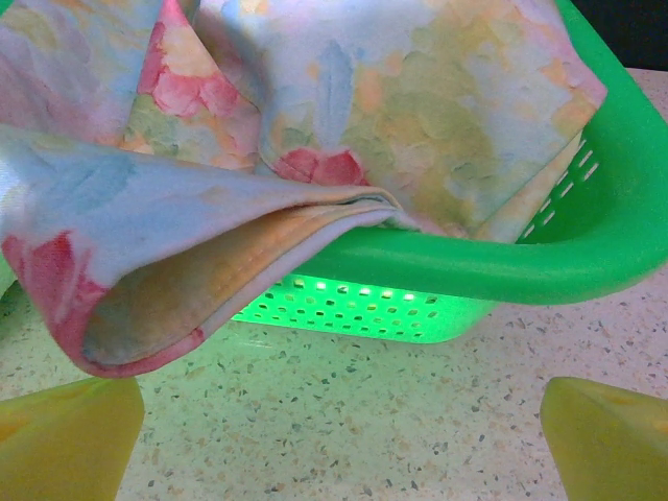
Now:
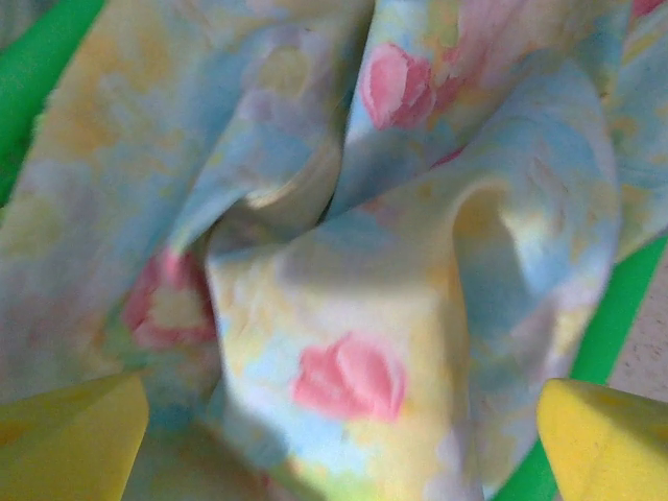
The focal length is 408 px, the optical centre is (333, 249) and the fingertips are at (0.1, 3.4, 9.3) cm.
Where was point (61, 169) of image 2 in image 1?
[47, 2]
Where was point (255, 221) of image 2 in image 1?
out of view
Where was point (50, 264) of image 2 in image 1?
[56, 69]
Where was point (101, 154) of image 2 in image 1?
[82, 14]
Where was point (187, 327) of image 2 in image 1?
[205, 74]
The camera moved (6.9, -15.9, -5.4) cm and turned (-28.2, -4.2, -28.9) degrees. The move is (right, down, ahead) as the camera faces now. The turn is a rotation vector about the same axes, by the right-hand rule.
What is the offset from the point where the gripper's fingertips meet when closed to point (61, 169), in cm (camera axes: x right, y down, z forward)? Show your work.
Same point in image 1: (47, 2)
Lens distortion: small
With the camera's turn undone = (47, 2) rotated by (28.2, 4.2, 28.9) degrees = (218, -648)
Parallax in y = -648 - 169 = -817 px
Pixels from centre = -648 - 249 = -897 px
Depth = (focal length * move down - pixels from centre * move ahead) / parallax = (408 * (-15.9) - (-897) * (-5.4)) / (-817) = (-6487.2 - 4843.8) / (-817) = -11331 / (-817) = 13.9 cm
Right of the camera ≈ -9.5 cm
Down from the camera ≈ -2.8 cm
From the fingertips = (right, down, depth) - fingertips = (-9.5, -2.8, 13.9) - (0.1, 3.4, 9.3) = (-9.6, -6.2, 4.6) cm
Would the fingertips close on that exact spot? no
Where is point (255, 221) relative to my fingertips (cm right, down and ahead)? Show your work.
Same point in image 1: out of view, so can't triangulate
Depth by eye ≈ 14.7 cm
Right of the camera = (x - centre x) * depth / focal length = (255 - 333) * 14.7 / 408 = -2.8 cm
Down from the camera = (y - centre y) * depth / focal length = (221 - 249) * 14.7 / 408 = -1.0 cm
From the fingertips = (right, down, depth) - fingertips = (-2.8, -1.0, 14.7) - (0.1, 3.4, 9.3) = (-2.9, -4.4, 5.4) cm
Would the fingertips close on that exact spot? no
